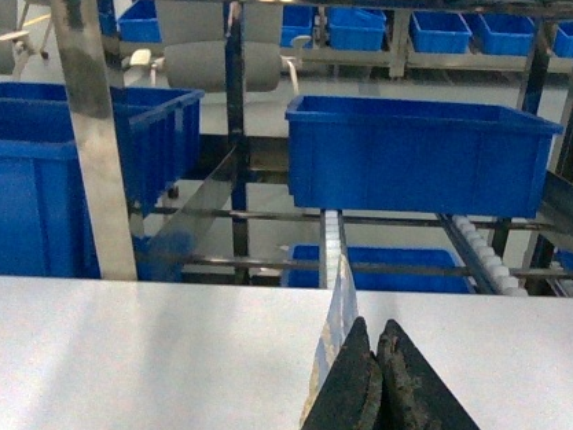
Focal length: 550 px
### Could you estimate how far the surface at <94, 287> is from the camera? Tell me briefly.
Around 55.7cm.

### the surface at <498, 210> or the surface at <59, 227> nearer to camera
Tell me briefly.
That's the surface at <59, 227>.

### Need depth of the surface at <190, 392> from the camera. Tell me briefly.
44.9cm, roughly.

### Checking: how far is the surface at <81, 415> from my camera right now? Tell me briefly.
43.1cm.

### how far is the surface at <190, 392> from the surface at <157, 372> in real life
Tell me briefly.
roughly 3.7cm

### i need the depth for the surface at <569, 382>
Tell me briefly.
Approximately 45.2cm.

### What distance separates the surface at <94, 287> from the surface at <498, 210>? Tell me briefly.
Best guess: 70.5cm.

